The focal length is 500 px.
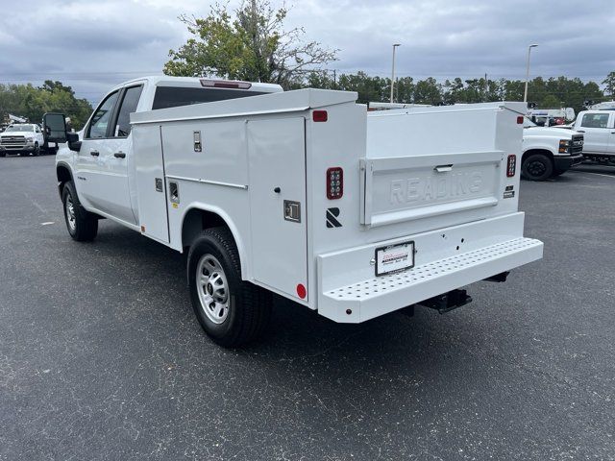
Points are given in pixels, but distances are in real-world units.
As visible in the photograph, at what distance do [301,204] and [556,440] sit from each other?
1.93 metres

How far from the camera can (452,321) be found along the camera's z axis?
14.5 ft

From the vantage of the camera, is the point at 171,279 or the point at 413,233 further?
the point at 171,279

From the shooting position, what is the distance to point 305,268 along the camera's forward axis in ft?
9.43

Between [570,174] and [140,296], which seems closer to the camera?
[140,296]

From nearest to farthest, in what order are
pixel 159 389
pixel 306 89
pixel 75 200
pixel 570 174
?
1. pixel 306 89
2. pixel 159 389
3. pixel 75 200
4. pixel 570 174

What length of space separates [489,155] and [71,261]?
5.15 metres

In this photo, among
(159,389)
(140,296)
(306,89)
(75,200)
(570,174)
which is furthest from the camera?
(570,174)

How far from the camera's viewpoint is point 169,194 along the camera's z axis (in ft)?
14.2

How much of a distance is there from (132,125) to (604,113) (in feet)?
53.7

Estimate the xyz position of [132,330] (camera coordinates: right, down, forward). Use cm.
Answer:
(-149, 85, 425)

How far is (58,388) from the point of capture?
335 cm

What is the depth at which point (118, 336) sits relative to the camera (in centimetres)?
414

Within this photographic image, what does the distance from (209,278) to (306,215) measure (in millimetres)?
1418

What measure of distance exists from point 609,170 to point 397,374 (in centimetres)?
1860

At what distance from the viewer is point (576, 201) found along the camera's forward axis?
36.4 feet

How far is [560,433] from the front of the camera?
2.82 meters

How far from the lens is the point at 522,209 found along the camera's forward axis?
10102mm

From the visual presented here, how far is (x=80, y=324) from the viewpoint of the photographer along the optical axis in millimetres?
4395

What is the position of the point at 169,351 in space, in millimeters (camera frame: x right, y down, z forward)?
(-1066, 933, 3873)

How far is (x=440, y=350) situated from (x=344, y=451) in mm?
1460

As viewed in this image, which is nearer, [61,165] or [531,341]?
[531,341]

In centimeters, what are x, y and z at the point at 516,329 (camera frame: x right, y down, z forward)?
(176, 84, 422)
